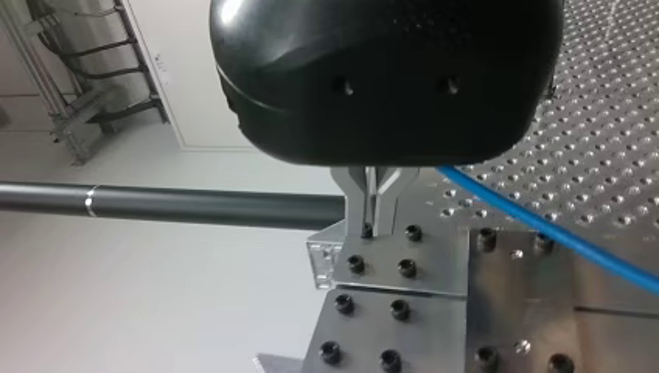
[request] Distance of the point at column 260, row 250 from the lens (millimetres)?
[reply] 1332 mm or so.
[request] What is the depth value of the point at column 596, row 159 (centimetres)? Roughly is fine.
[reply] Around 33 cm.
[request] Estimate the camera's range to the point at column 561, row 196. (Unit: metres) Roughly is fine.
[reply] 0.30 m, roughly.
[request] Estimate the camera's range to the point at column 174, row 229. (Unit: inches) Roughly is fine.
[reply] About 58 in from the camera.
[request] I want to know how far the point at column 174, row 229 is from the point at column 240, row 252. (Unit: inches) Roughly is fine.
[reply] Estimated: 11 in.
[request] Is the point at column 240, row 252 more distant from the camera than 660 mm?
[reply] Yes
